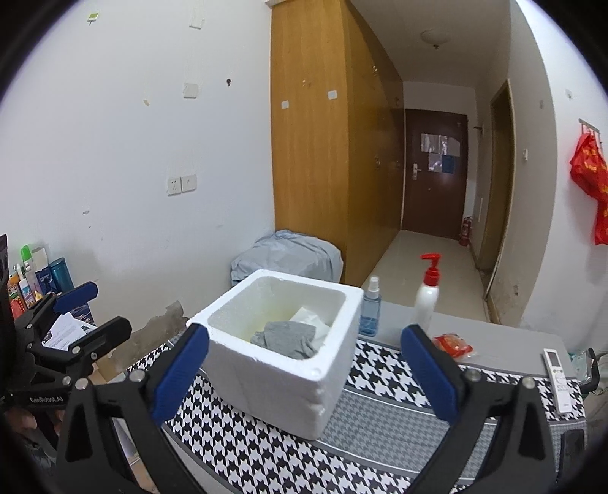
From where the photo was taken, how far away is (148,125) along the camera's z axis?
77.3 centimetres

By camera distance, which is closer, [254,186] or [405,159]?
[254,186]

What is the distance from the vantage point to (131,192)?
0.807m

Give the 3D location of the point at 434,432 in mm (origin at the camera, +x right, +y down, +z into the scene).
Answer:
(192, 256, 230)

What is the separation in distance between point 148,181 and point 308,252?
1008 mm

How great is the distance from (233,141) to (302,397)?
1.417 meters

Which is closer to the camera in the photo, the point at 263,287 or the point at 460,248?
the point at 263,287

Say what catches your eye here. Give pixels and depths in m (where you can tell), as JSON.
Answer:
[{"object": "white foam box", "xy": [266, 376], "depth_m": 0.212}, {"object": "red packet", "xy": [454, 345], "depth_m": 0.363}, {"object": "houndstooth cloth", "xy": [273, 448], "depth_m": 0.238}, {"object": "remote", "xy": [557, 374]}, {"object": "blue spray bottle", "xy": [369, 309], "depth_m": 0.438}, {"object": "grey soft cloth", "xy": [287, 338], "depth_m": 0.319}]

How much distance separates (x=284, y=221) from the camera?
1.727 m

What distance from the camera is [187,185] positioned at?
1.067 meters

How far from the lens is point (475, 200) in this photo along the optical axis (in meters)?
2.770

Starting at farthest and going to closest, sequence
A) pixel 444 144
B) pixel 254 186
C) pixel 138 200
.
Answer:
pixel 444 144
pixel 254 186
pixel 138 200

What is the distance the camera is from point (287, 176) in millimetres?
1576

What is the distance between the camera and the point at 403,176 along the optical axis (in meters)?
3.284

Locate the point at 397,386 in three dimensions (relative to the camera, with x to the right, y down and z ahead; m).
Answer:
(0.157, 0.215, 0.327)

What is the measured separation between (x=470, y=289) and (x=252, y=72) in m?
2.645

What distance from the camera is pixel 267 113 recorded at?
1.412 m

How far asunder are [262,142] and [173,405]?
1653mm
